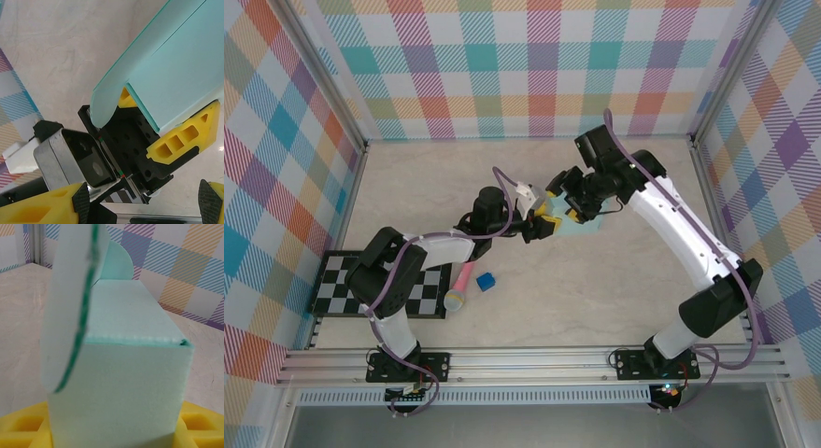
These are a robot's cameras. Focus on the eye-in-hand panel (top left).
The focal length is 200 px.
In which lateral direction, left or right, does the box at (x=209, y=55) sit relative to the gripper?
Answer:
Right.
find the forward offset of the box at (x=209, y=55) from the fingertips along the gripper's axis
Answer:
1.4 inches.
